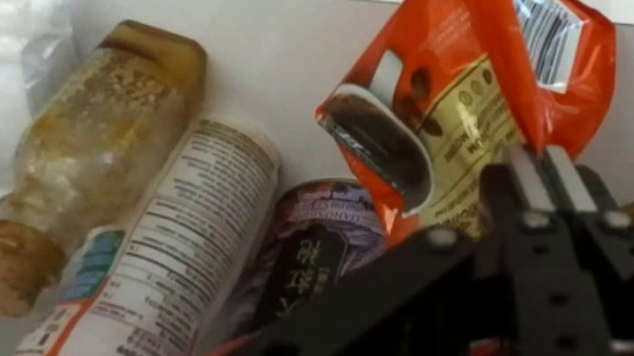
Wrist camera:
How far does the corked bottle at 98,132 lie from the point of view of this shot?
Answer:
roughly 0.240 meters
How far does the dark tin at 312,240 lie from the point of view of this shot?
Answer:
roughly 0.285 meters
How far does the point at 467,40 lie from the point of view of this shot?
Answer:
roughly 0.169 meters
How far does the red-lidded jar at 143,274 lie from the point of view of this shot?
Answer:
roughly 0.247 meters
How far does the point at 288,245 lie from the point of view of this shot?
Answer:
roughly 0.288 meters
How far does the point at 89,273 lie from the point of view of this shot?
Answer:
roughly 0.245 meters
